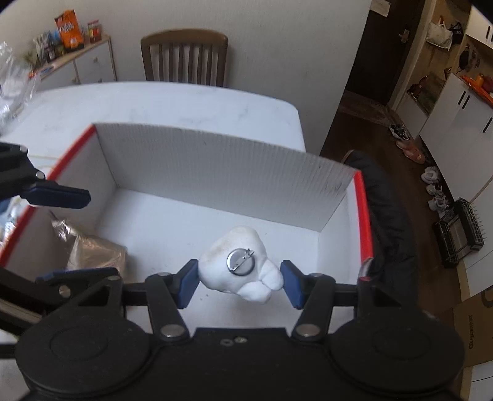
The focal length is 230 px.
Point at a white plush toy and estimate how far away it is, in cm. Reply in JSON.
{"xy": [243, 271], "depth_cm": 13.6}
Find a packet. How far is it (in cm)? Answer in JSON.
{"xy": [92, 253], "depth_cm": 18.5}
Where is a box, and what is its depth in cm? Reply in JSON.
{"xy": [216, 167], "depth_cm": 22.5}
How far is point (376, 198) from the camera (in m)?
0.29
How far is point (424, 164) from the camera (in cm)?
169.1
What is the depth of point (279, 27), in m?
0.79
